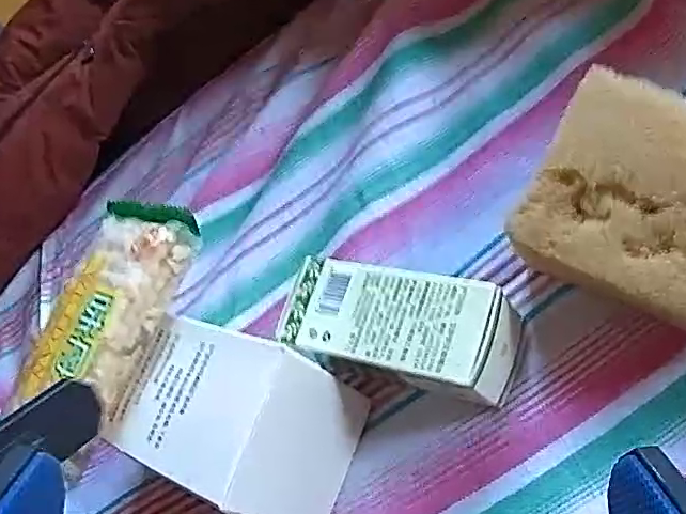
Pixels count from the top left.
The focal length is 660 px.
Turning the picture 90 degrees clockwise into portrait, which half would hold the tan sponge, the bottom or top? Bottom.
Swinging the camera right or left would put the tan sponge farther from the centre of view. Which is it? Left.
